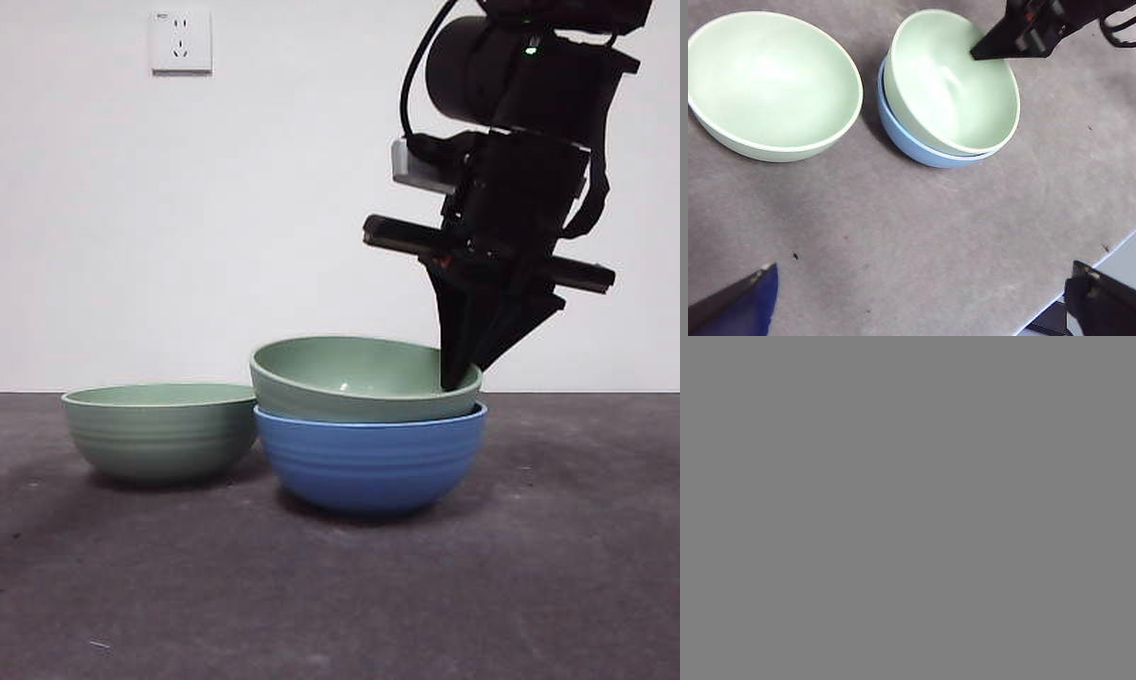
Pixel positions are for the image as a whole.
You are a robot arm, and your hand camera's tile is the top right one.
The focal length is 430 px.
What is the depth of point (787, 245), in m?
0.343
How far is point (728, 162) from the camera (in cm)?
35.6
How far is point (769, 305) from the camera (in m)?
0.104
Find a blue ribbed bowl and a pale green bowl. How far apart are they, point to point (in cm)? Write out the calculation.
Blue ribbed bowl: at (899, 126), depth ≈ 36.7 cm
Pale green bowl: at (951, 79), depth ≈ 45.1 cm
Difference in the image plane ≈ 7.8 cm
Depth difference = 45.1 - 36.7 = 8.4 cm
Total distance = √(difference in the image plane² + depth difference²) = √(7.8² + 8.4²) = 11.5 cm
